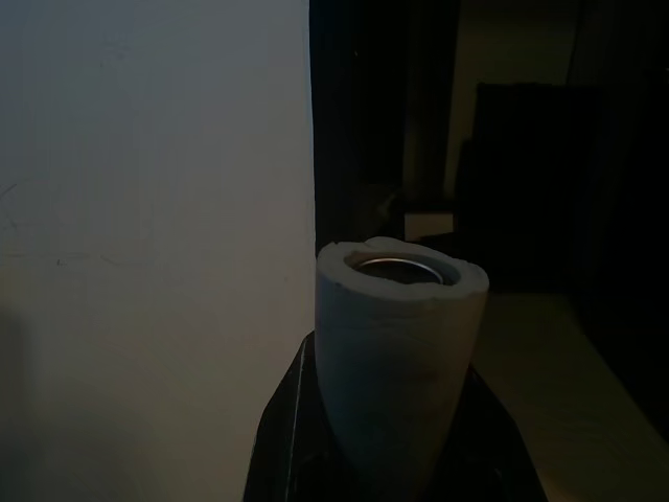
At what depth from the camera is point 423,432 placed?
0.207 feet

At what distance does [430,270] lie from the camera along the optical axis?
78mm

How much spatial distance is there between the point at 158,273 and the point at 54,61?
0.613ft

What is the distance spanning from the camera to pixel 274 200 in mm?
352

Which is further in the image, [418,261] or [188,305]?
[188,305]

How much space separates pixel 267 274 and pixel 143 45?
0.670 feet

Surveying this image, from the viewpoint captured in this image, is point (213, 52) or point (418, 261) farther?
point (213, 52)

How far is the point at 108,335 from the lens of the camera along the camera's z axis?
0.412m

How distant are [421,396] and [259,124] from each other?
0.302 meters

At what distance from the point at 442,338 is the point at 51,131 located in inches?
15.43

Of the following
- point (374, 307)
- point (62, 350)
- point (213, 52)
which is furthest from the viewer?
point (62, 350)

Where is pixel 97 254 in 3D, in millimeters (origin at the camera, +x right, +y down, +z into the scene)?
(-216, 8, 384)

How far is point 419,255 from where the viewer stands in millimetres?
81

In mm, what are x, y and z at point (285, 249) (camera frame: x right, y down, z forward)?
(-42, 3, 367)

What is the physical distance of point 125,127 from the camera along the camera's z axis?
13.40 inches

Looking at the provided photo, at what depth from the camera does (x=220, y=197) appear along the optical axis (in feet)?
1.165

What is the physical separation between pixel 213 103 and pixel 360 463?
317 millimetres

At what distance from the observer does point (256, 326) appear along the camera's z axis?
15.59 inches

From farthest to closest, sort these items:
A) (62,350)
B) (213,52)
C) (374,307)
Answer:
(62,350), (213,52), (374,307)

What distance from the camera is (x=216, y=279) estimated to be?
1.258 ft

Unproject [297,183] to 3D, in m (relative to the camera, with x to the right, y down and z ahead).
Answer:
(-0.031, -0.051, 0.346)

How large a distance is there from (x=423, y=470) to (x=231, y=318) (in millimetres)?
352
